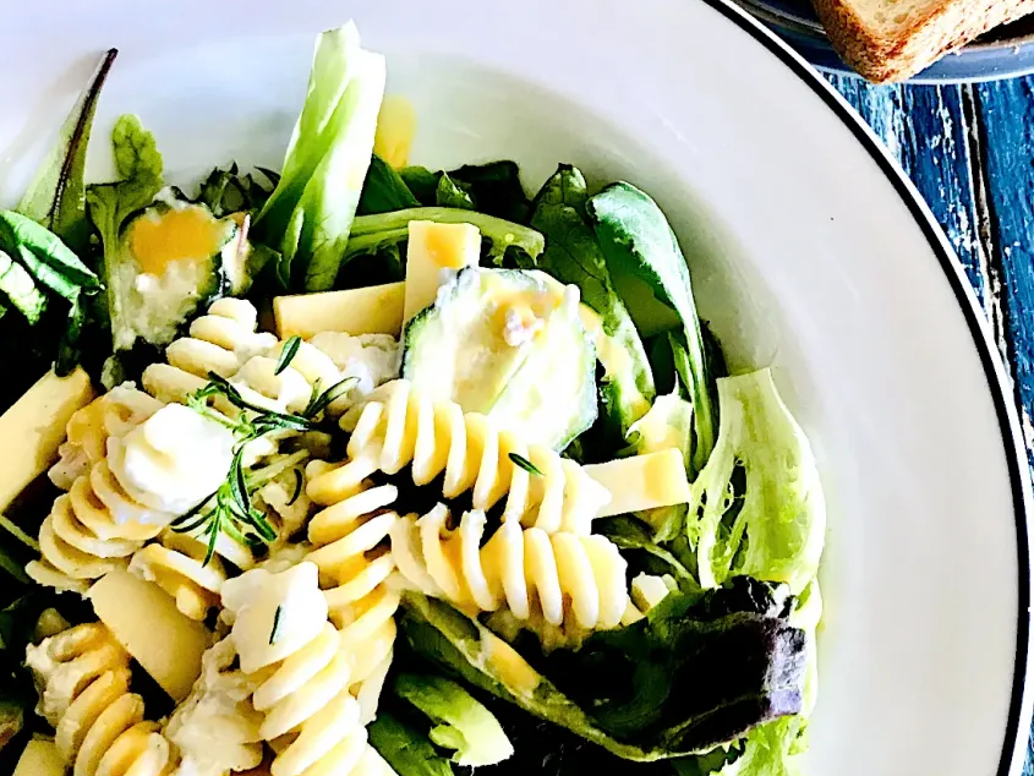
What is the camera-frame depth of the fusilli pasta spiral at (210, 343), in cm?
27.9
